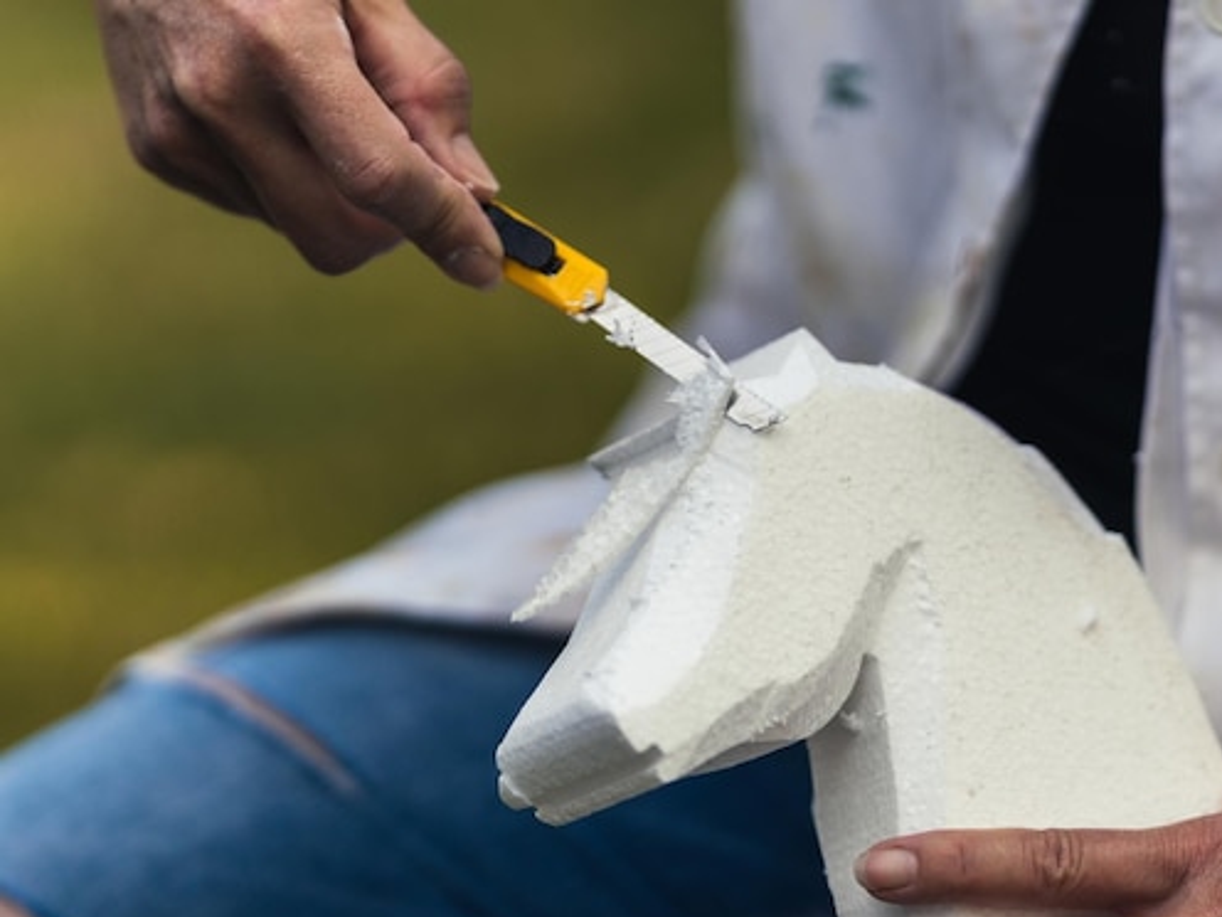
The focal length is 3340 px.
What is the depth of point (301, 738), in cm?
108.8
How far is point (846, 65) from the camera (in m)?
1.105
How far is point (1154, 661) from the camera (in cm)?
84.5
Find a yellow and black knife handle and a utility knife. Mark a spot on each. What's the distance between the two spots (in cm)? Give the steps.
Yellow and black knife handle: at (548, 262), depth ≈ 83.9 cm
Utility knife: at (609, 309), depth ≈ 83.2 cm
Gap in the image plane ≈ 2.0 cm
Depth gap = 83.9 - 83.2 = 0.7 cm
Straight-line distance = √(gap in the image plane² + depth gap²) = √(2.0² + 0.7²) = 2.1 cm
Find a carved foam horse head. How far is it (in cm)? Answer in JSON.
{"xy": [715, 590], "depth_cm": 76.6}
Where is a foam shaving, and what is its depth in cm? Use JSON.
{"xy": [636, 489], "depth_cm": 79.4}
